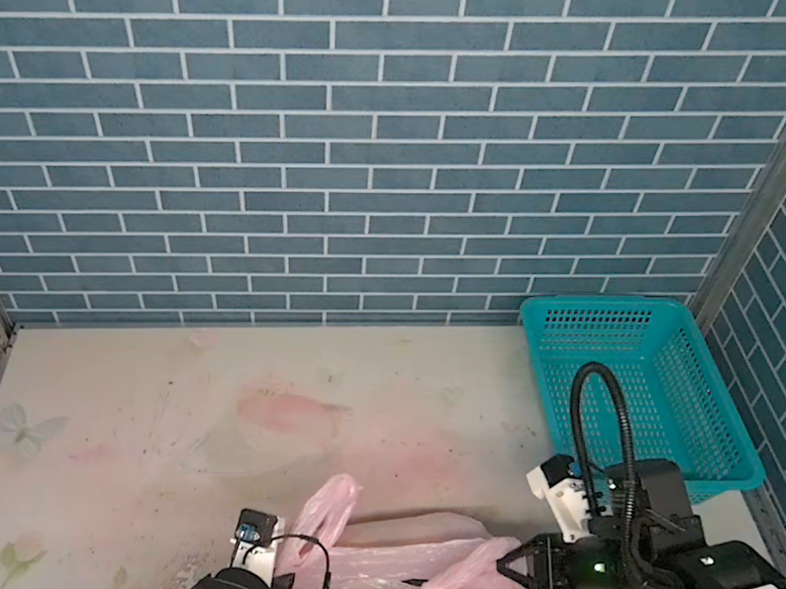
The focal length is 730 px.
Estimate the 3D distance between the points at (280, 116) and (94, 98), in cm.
24.6
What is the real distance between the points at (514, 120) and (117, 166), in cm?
55.7
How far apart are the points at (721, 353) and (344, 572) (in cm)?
80.9
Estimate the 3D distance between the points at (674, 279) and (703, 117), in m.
0.301
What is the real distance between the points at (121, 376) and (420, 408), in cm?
48.4
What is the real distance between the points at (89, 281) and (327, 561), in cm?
73.3
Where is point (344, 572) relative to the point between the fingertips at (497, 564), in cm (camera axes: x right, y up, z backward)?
-17.1, -0.7, 0.7
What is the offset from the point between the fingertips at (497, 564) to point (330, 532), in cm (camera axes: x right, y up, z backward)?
-18.7, 4.3, 3.6
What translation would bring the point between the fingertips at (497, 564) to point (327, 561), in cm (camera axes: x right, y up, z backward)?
-19.1, 3.2, 12.3
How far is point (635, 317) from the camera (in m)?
1.157
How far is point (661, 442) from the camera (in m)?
1.094
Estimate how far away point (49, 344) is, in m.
1.237
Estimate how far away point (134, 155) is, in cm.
102.6
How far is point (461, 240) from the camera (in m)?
1.143
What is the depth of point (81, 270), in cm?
119.2
